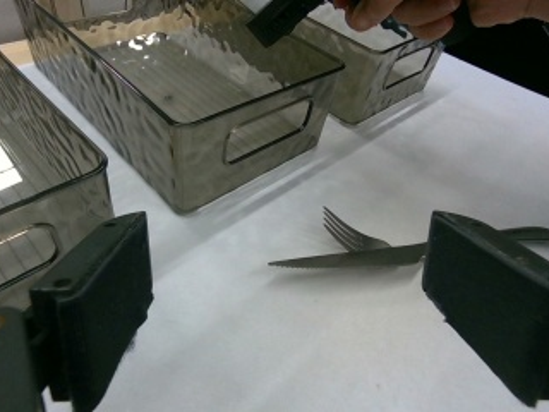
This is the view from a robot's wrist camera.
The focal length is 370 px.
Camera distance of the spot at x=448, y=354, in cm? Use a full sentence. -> The spot at x=448, y=354 sits 21.8 centimeters from the camera.
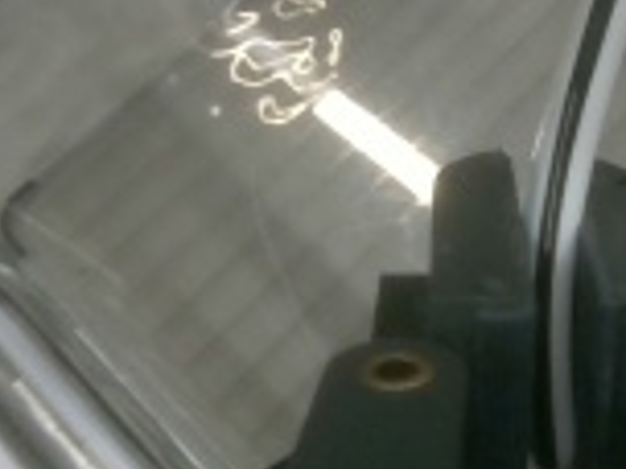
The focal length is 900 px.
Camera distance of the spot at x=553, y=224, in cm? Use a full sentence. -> The spot at x=553, y=224 sits 8.8 centimeters from the camera.
